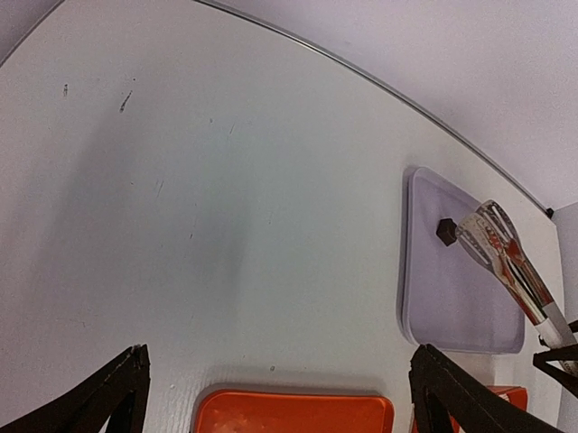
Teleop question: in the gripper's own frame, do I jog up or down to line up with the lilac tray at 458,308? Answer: down
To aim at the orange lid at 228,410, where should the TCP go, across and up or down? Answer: 3.9 centimetres to the left / 13.1 centimetres down
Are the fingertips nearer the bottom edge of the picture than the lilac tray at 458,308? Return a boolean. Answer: true
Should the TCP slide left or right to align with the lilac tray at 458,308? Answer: right
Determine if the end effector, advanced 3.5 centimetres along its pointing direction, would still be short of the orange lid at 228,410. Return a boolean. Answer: true
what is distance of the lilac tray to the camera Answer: 32.5 centimetres
